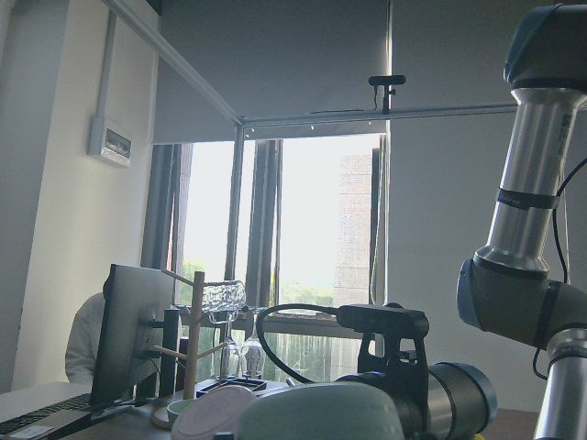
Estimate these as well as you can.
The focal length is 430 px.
the point at (429, 399) observed depth: 37 centimeters
additional distance the point at (30, 37) beyond the point at (393, 368): 202 centimeters
the point at (136, 210) or the point at (30, 332) farther away: The point at (136, 210)
the point at (73, 228)/the point at (376, 197) farther from lens: The point at (376, 197)
